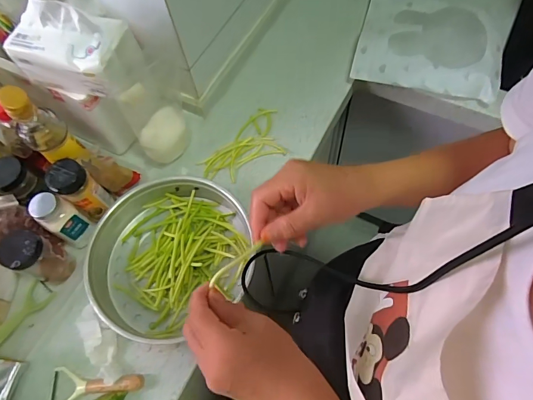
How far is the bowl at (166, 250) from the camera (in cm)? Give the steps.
Endpoints: (211, 181), (109, 326)
True span ≈ 28.2 cm
Span in pixels = √((211 − 109)² + (326 − 181)²) = 177 px
Focal length ≈ 370 px
Distance from the camera = focal length × true span ÷ span in pixels = 370 × 28.2 ÷ 177 = 58.9 cm
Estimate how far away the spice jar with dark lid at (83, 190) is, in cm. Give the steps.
Endpoints: (50, 165), (107, 210)
True span ≈ 11.7 cm
Span in pixels = √((107 − 50)² + (210 − 165)²) = 73 px
Distance from the camera = focal length × true span ÷ span in pixels = 370 × 11.7 ÷ 73 = 59.3 cm
